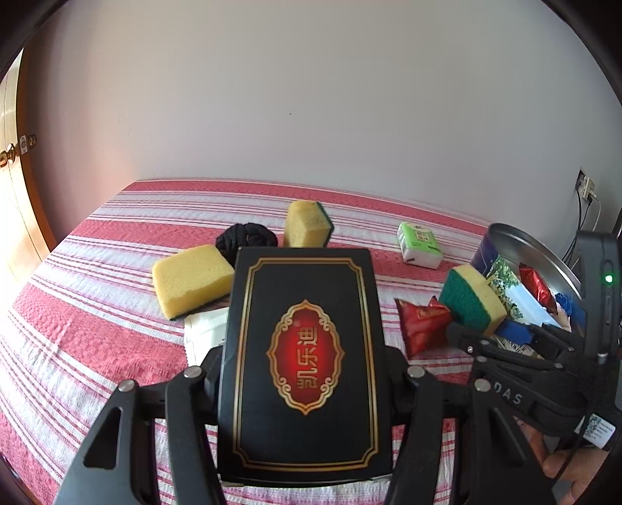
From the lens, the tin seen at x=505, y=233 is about 0.271 m away.
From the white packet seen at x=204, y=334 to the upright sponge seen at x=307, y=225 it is 0.116 m.
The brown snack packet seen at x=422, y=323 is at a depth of 0.171 m.
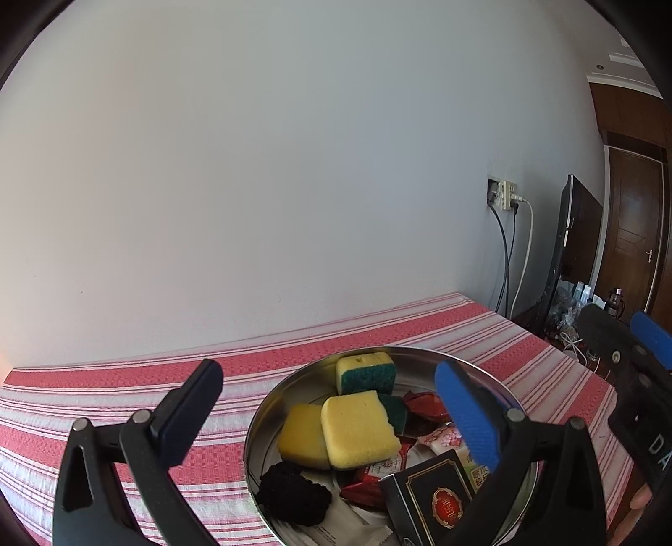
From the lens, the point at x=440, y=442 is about 0.200 m away.
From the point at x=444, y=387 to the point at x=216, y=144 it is 0.387 m.
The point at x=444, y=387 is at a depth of 0.094 m.
